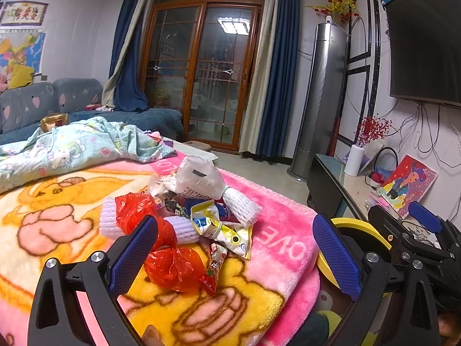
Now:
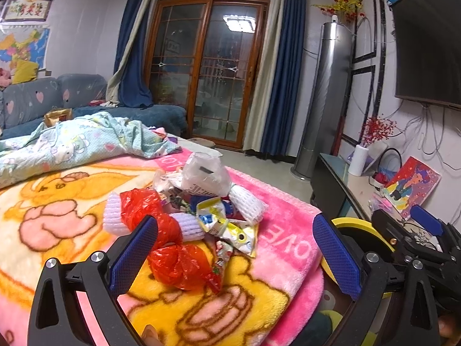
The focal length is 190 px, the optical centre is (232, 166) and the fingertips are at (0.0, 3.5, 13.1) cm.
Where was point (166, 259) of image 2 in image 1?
[160, 262]
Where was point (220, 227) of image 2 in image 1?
[214, 230]
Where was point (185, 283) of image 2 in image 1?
[180, 285]
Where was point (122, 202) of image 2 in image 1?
[117, 206]
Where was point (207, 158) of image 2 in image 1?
[200, 161]
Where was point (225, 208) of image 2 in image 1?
[219, 211]
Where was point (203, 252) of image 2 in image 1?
[198, 255]
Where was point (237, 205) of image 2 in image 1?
[231, 207]
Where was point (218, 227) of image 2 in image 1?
[212, 230]
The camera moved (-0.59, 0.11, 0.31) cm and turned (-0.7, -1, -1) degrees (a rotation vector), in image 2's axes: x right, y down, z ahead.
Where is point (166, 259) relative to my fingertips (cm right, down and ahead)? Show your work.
Match in image 1: (160, 262)
Lens distortion: too large to triangulate
Depth by eye ≈ 17.9 cm
Right of the camera ≈ -7.2 cm
Down from the camera ≈ 10.1 cm
Offset = (right, down, depth) − fingertips = (-7.2, 10.1, 17.9) − (0.0, 3.5, 13.1) = (-7.2, 6.6, 4.8) cm
Between the fingers? no
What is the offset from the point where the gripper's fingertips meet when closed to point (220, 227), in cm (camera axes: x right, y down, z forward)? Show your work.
Match in image 1: (214, 230)
Lens distortion: small
With the camera's turn undone = (214, 230) rotated by (0.7, 1, 1) degrees = (216, 227)
Shift in x = 216 − 220 = -4 px, too small to triangulate
Depth by eye ≈ 26.1 cm
Right of the camera ≈ -1.8 cm
Down from the camera ≈ 8.7 cm
Offset = (right, down, depth) − fingertips = (-1.8, 8.7, 26.1) − (0.0, 3.5, 13.1) = (-1.8, 5.2, 13.0) cm
Between the fingers? no
